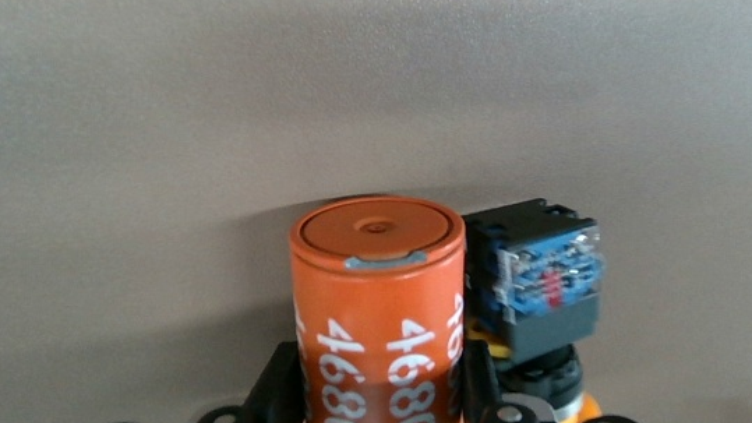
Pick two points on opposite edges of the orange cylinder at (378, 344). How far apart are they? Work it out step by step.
True size ≈ 4.2 cm
Endpoints: (299, 344), (462, 344)
Apparent size = 462 − 299 = 163 px
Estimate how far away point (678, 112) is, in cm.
19.5
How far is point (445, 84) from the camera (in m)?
0.163
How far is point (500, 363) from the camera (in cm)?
16.2
